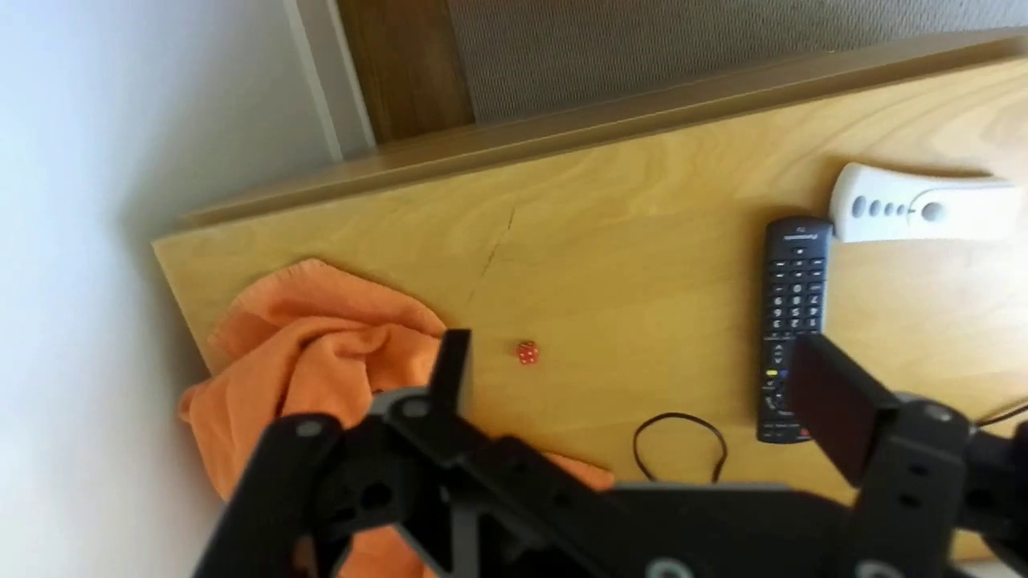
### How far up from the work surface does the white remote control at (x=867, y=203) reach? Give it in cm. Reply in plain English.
It's 2.5 cm tall.

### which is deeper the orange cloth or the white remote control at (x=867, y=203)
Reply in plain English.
The orange cloth is further away.

